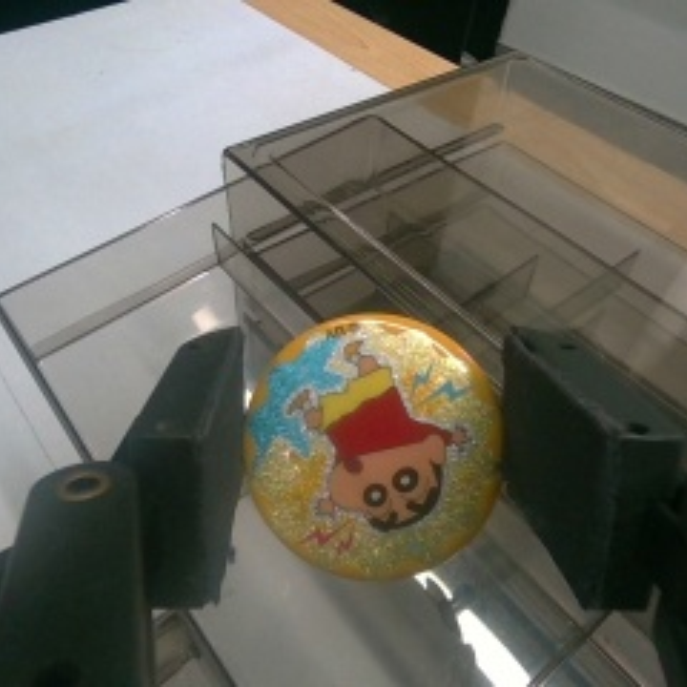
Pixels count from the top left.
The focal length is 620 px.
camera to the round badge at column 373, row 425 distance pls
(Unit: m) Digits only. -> 0.086
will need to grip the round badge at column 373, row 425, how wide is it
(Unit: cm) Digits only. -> 3.7
